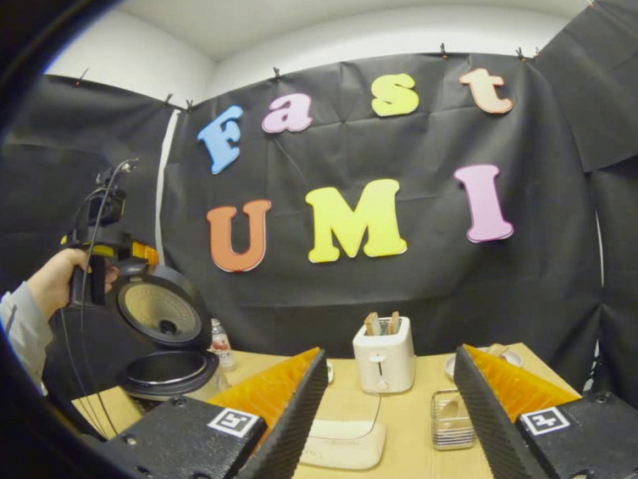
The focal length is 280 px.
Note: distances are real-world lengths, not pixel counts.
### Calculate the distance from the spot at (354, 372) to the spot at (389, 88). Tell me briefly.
Roughly 123.7 cm in a straight line.

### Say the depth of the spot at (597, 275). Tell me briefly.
Looks like 57.7 cm.

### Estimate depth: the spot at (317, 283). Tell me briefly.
Estimated at 95.8 cm.

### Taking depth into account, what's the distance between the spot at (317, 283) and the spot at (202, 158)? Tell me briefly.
Around 79.1 cm.

